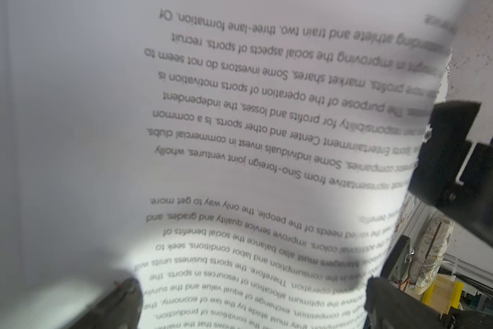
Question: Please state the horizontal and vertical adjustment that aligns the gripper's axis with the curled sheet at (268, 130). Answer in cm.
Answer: right: 0.6 centimetres; up: 5.2 centimetres

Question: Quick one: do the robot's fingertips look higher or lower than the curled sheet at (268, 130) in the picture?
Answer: lower

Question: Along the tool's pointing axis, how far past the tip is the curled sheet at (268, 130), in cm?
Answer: 3.2 centimetres

